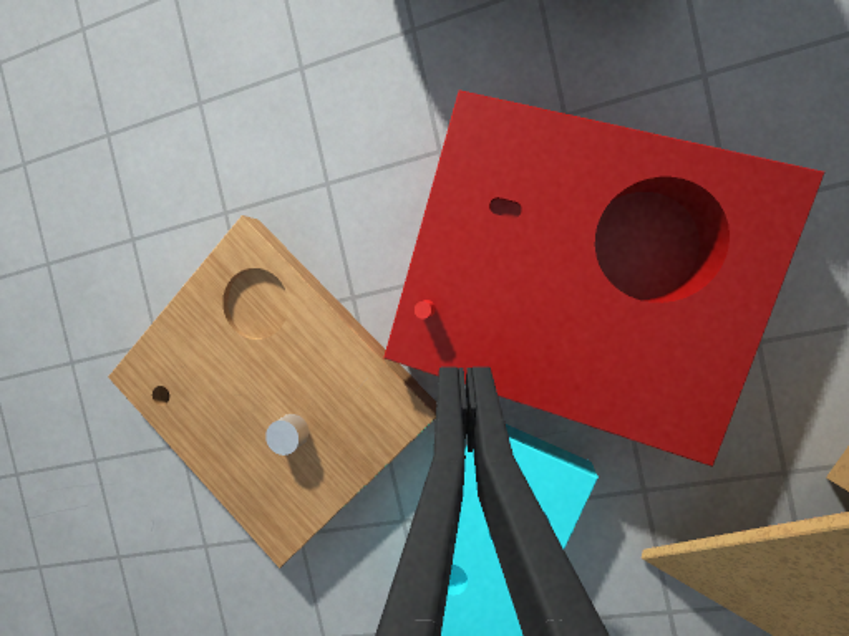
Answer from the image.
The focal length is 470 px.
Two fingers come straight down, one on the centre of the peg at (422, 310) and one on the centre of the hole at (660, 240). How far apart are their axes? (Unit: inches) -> 3.1
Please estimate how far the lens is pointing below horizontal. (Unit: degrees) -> 78
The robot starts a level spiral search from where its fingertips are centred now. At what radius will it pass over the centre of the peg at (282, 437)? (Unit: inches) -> 3.2
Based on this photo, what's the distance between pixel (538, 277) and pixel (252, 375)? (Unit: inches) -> 4.8
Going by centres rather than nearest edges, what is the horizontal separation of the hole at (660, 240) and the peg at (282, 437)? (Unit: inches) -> 6.1
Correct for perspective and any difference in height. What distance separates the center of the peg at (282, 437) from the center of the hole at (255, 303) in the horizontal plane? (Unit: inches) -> 2.2
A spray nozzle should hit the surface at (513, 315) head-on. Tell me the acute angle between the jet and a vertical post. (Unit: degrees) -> 0
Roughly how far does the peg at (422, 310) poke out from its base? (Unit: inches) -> 0.4
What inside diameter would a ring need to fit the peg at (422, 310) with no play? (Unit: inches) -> 0.2
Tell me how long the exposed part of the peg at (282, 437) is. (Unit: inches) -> 0.4
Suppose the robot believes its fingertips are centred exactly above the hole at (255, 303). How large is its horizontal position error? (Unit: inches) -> 3.7
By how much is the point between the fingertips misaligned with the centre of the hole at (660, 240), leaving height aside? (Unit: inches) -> 2.9
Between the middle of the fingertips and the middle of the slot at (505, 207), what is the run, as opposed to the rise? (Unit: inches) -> 2.3
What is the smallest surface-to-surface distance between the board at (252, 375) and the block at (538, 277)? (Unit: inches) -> 0.2
